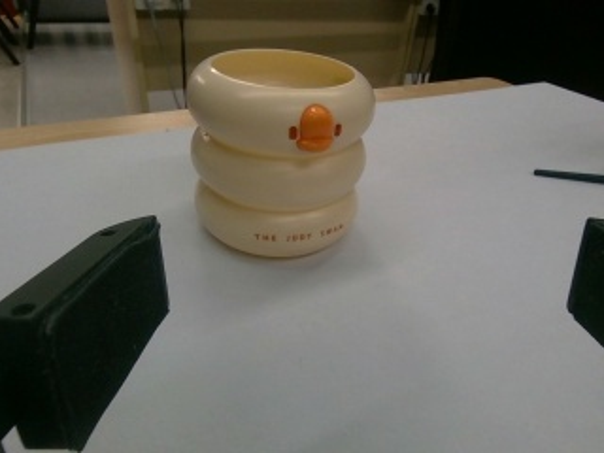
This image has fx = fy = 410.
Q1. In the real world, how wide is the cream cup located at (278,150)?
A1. about 9.8 cm

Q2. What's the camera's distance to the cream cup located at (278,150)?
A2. about 19.8 cm

